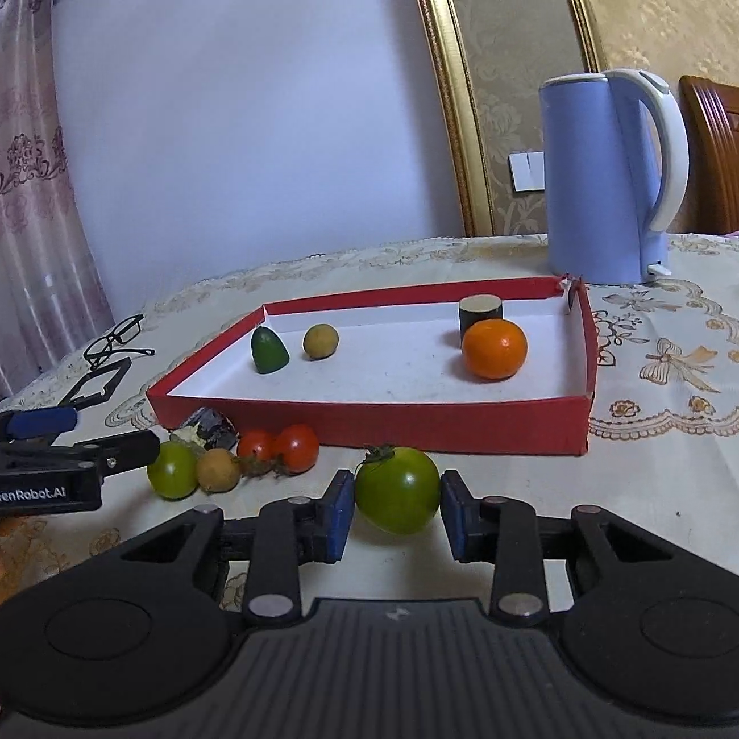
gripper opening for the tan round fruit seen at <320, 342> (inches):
1.2
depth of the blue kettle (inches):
14.4
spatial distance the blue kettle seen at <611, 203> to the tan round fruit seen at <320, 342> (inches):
12.5
